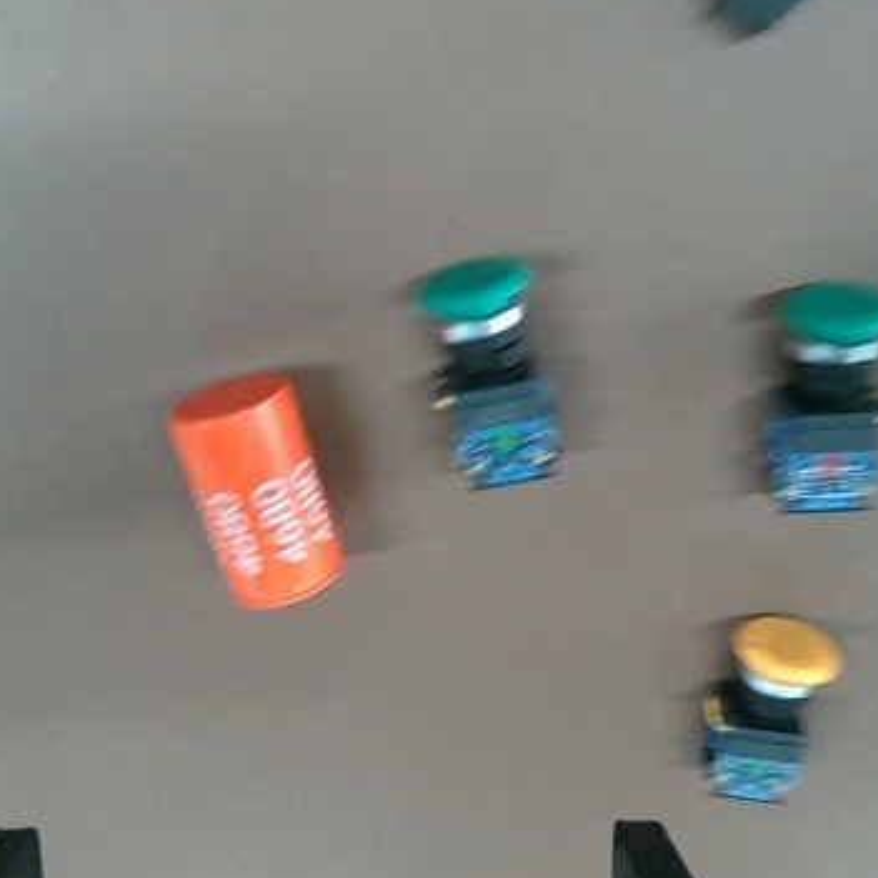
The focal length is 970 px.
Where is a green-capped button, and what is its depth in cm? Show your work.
Position in the image: (469, 293)
Edge pixels: (421, 301), (531, 279)
Size in pixels = sqrt((531 - 421)^2 + (301 - 279)^2) = 112 px
Real size ≈ 3.8 cm
Distance = focal length * real size / size in pixels = 970 * 3.8 / 112 = 32.9 cm
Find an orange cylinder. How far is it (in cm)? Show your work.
Position in the image: (241, 439)
Edge pixels: (222, 381), (296, 601)
Size in pixels = sqrt((296 - 222)^2 + (601 - 381)^2) = 232 px
Real size ≈ 8.9 cm
Distance = focal length * real size / size in pixels = 970 * 8.9 / 232 = 37.2 cm
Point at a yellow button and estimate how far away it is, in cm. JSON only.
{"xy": [784, 651], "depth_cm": 38.7}
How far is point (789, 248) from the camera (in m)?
0.339
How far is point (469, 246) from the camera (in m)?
0.350
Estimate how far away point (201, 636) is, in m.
0.438
